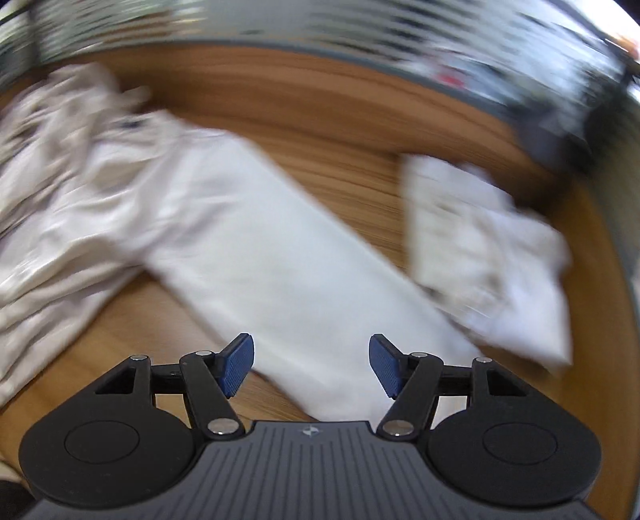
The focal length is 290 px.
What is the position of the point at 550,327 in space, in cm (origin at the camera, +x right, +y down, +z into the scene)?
(24.9, 6.2, 23.1)

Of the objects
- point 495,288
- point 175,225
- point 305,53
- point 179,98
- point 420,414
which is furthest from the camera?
point 179,98

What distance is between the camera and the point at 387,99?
357 millimetres

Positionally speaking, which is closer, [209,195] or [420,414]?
[420,414]

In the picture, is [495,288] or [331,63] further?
[331,63]

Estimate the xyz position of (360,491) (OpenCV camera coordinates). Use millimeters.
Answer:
(8, 38, 39)

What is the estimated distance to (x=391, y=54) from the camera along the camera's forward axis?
1.010 feet

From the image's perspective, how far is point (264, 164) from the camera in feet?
1.115

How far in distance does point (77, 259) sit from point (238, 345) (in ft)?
0.849

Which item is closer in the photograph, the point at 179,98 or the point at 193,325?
the point at 193,325

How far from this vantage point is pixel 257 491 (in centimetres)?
3.8

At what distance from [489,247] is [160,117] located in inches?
18.85

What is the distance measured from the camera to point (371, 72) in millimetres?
332

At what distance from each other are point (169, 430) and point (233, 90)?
1.582ft

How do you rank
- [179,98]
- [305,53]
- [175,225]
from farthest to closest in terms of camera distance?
[179,98], [305,53], [175,225]

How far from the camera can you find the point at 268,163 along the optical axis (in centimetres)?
36.9

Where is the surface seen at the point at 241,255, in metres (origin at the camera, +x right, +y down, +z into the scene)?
(-0.063, -0.011, 0.262)

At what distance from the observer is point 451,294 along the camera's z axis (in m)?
0.237

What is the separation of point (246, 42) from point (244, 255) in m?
0.325

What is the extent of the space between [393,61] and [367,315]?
32.6cm

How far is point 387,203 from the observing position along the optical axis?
0.356m

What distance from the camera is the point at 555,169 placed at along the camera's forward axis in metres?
0.315

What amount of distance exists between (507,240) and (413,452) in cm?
29.9
